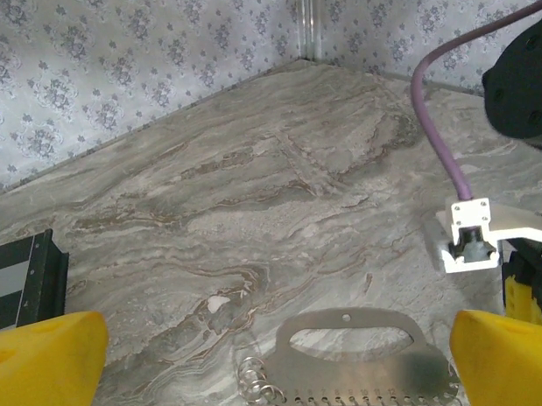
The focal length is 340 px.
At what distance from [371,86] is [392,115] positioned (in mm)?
134

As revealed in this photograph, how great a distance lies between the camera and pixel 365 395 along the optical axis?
0.256 meters

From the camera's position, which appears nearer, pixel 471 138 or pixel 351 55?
pixel 471 138

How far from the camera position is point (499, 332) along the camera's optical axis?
0.246 feet

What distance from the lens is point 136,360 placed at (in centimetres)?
29.7

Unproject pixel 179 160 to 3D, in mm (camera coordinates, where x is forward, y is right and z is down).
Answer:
(547, -145, -67)

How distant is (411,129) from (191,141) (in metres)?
0.362

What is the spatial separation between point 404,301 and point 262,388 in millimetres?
148

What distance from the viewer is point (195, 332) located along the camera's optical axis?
12.32 inches

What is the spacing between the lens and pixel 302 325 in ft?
1.005

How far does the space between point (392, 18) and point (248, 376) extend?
0.756 metres

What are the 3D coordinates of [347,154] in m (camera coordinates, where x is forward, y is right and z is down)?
(0.507, 0.112, -0.072)

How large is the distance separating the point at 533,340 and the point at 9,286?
400mm

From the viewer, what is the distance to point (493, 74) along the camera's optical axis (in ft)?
0.609

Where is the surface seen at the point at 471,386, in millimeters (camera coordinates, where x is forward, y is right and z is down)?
(85, 51, 46)

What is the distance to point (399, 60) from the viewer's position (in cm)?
76.5

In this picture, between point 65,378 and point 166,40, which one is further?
point 166,40

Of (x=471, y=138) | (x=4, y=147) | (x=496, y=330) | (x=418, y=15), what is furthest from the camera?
(x=418, y=15)

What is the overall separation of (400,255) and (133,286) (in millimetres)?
281

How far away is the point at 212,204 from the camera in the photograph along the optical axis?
45.3cm

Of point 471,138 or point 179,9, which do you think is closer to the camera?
point 471,138

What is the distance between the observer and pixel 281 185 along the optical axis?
0.467 m

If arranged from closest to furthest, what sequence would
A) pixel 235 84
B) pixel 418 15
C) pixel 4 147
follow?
pixel 4 147, pixel 418 15, pixel 235 84
